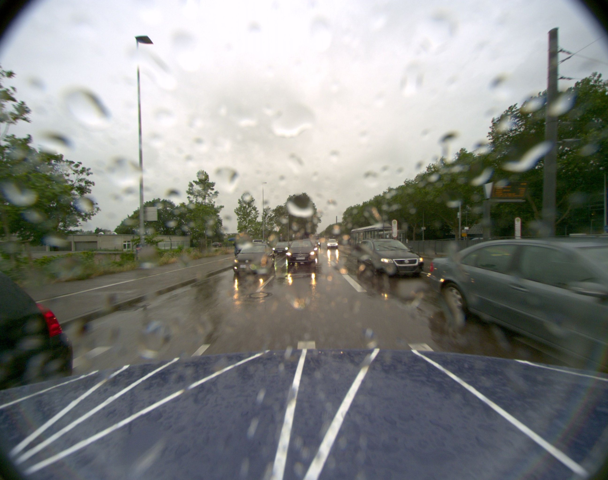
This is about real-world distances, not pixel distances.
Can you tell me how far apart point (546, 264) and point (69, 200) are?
1372 cm

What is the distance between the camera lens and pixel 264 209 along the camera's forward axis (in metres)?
39.7

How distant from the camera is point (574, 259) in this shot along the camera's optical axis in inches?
96.5

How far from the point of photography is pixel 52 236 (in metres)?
26.2

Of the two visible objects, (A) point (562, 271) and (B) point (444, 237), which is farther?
(B) point (444, 237)

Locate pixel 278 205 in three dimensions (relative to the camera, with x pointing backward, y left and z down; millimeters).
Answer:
(-73862, 9104, -12677)

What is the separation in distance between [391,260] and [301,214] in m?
61.7

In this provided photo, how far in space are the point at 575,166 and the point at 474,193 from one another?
506 inches

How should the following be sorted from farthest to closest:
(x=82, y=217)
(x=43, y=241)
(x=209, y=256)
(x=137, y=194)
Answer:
(x=82, y=217), (x=43, y=241), (x=209, y=256), (x=137, y=194)

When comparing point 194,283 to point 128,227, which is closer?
point 194,283

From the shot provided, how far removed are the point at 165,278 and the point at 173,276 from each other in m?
0.44

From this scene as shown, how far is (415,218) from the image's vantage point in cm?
5663

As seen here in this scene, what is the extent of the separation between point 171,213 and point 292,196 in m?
40.5

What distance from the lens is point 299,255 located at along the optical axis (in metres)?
12.7

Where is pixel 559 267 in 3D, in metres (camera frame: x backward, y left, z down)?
(-2.42, -2.89, 0.28)

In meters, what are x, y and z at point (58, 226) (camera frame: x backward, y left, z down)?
(-28.46, 32.81, -2.14)

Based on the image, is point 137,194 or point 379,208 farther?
point 379,208

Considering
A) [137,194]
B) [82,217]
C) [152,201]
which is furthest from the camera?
[152,201]

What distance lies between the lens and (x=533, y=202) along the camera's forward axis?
30213 mm

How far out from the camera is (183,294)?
691cm

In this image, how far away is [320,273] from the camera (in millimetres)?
10527

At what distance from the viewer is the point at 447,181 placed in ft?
128

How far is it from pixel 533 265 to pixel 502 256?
1.33 ft
